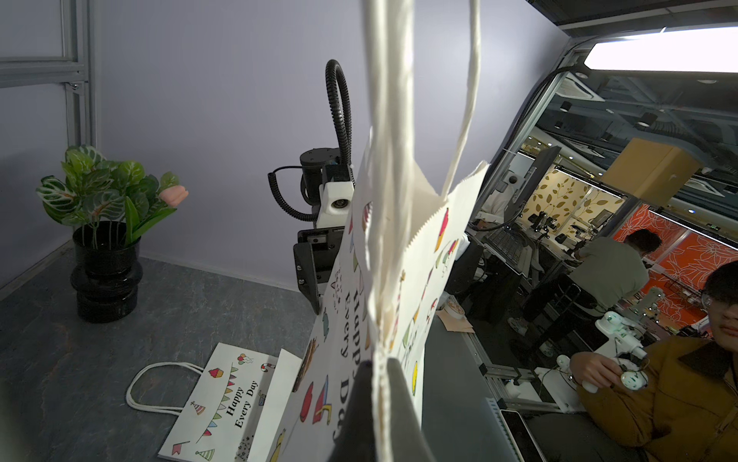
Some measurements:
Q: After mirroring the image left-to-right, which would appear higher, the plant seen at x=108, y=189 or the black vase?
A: the plant
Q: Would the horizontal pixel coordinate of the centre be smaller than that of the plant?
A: no
